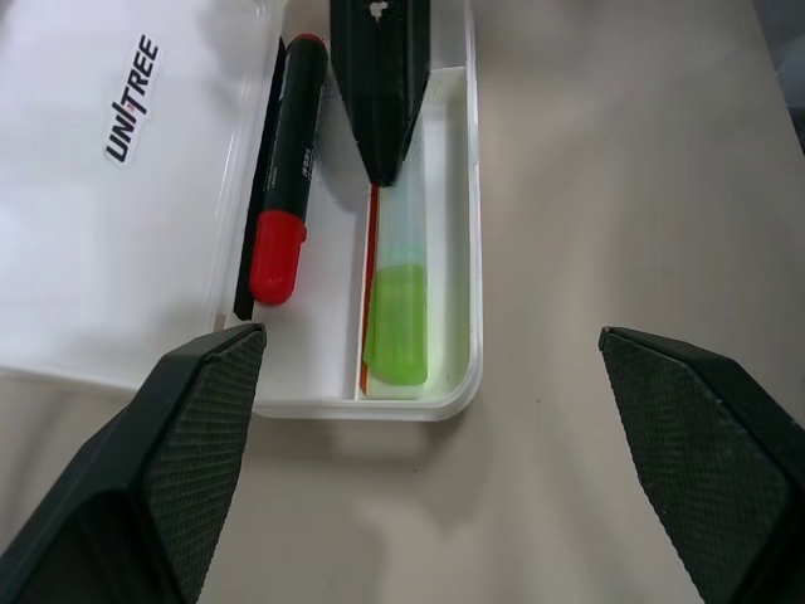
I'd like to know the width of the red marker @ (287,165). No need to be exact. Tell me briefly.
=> Around 14 millimetres, I'd say.
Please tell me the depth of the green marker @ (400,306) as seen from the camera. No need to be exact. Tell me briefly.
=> 150 millimetres from the camera.
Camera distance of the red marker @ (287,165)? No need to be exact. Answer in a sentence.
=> It's roughly 165 millimetres from the lens.
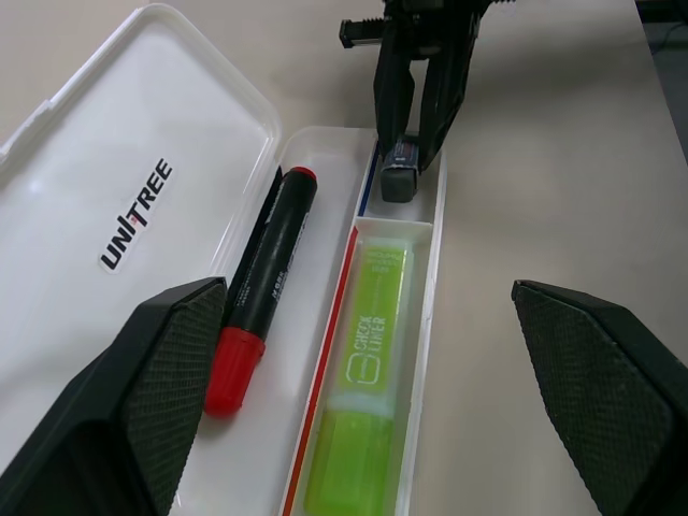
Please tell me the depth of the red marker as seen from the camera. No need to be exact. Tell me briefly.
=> 161 millimetres from the camera.
